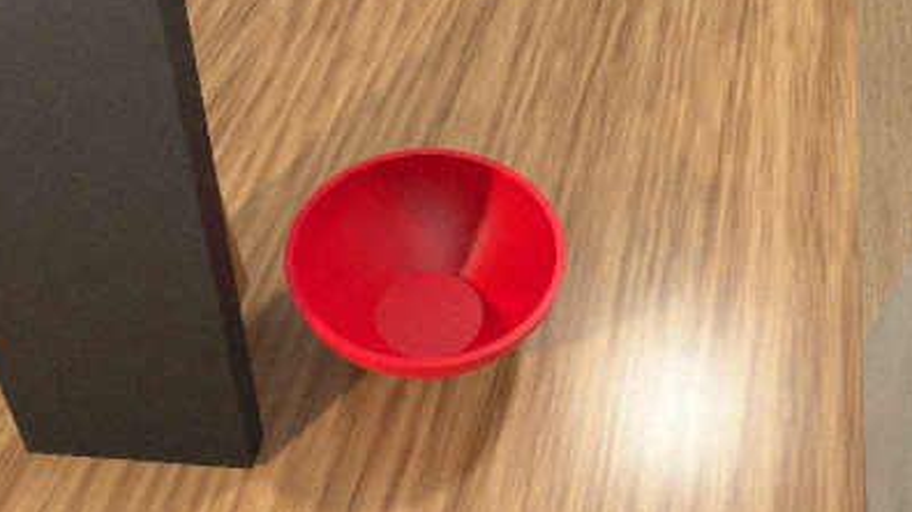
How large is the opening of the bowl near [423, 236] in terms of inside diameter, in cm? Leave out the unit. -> 12.8
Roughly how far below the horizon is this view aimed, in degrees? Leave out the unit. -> 51
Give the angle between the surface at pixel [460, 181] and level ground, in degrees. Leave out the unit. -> 68
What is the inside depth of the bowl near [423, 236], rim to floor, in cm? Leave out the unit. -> 5.6
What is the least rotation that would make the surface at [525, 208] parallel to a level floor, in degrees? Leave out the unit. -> 72
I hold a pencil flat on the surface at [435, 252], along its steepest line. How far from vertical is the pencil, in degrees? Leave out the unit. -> 45
